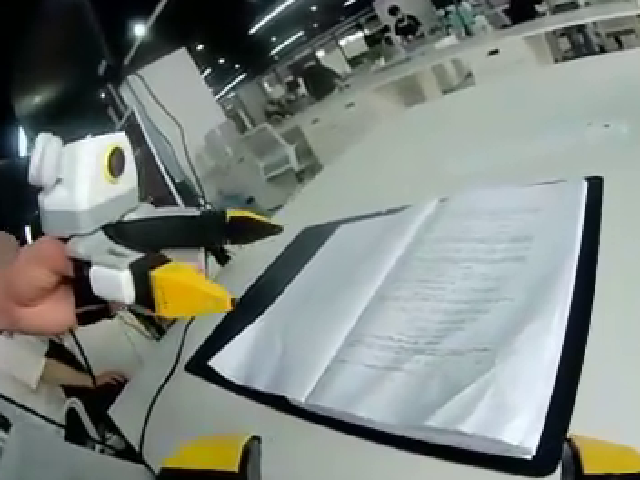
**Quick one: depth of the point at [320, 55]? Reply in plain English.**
The camera is 4990 mm from the point at [320, 55].

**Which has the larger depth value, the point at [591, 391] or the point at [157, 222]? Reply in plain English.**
I think the point at [157, 222].

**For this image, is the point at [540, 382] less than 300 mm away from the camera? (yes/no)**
Yes

